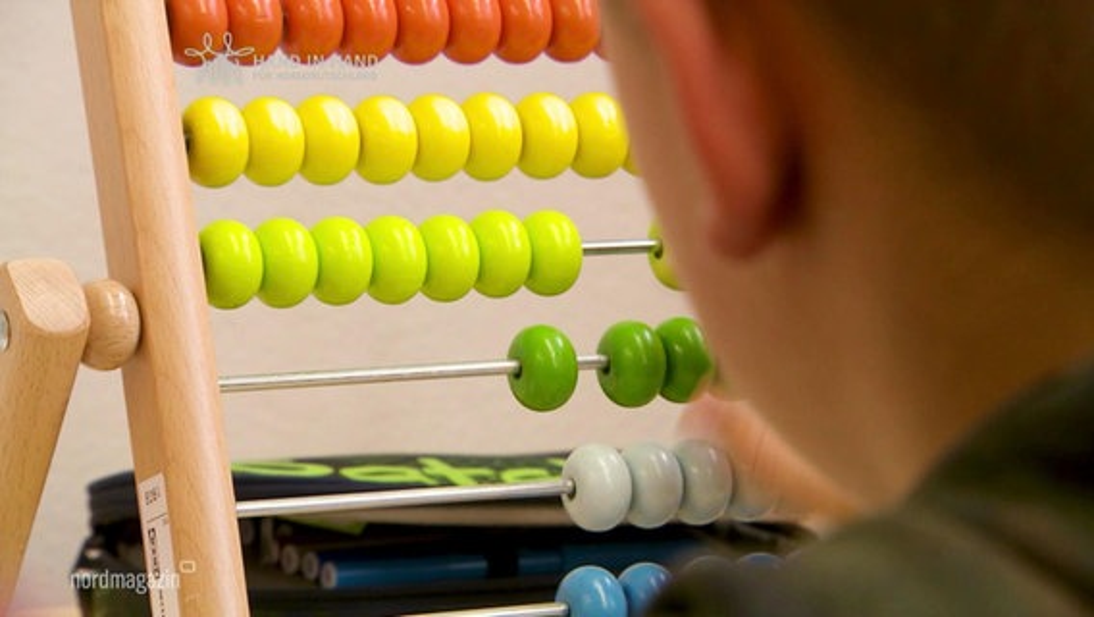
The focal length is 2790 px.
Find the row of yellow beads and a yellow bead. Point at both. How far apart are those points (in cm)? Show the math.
Row of yellow beads: pixel (403, 139), depth ≈ 92.4 cm
Yellow bead: pixel (214, 141), depth ≈ 86.9 cm
Offset across the image ≈ 5.6 cm
Depth offset = 92.4 − 86.9 = 5.5 cm
Total distance = √(offset across the image² + depth offset²) = √(5.6² + 5.5²) = 7.8 cm
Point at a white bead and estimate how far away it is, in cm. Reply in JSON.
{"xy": [598, 486], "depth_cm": 93.7}
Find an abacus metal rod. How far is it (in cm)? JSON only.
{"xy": [382, 375], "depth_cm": 92.5}
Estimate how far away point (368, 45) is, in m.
0.918
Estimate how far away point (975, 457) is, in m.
0.459
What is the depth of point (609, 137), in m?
0.972
